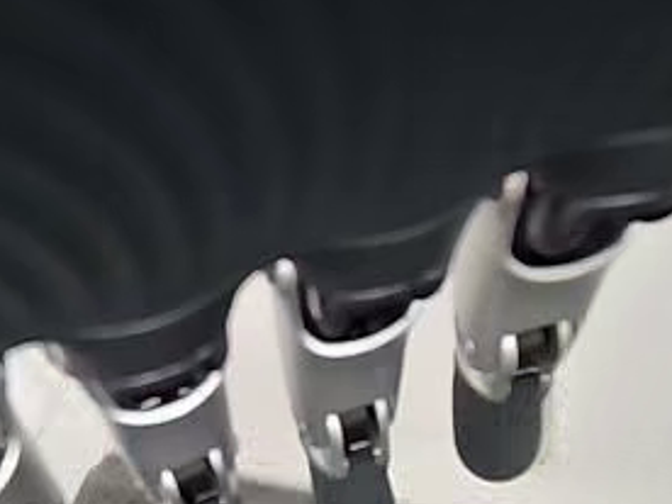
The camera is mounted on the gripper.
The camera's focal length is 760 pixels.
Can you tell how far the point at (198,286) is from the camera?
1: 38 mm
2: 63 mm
2
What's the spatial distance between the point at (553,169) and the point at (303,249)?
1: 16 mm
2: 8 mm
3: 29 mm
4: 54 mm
3
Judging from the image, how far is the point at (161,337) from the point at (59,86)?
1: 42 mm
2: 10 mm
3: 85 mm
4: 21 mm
1
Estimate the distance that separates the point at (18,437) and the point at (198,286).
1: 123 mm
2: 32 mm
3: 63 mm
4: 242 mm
2
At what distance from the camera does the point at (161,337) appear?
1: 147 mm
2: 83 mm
2
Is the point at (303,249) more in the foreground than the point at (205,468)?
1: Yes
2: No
1
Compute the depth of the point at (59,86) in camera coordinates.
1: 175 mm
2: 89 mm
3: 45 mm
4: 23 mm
3
